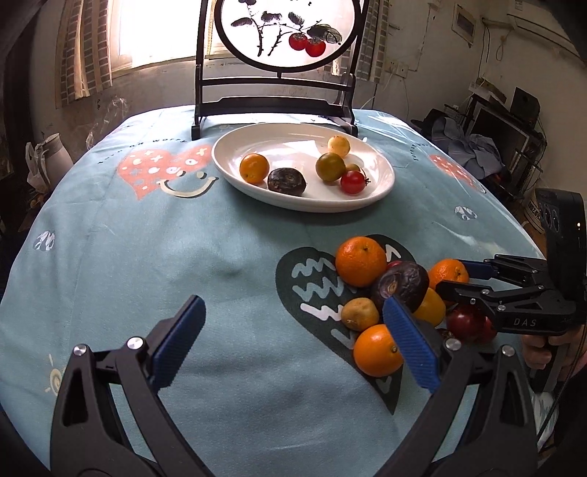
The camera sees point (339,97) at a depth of 19 inches.
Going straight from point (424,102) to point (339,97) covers 42 inches.
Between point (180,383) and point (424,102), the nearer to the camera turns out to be point (180,383).
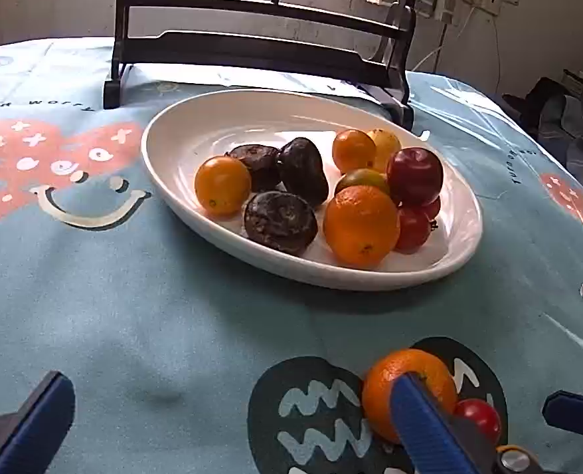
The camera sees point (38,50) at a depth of 18 inches.
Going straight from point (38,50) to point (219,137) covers 15 inches.
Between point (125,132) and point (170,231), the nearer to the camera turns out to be point (170,231).
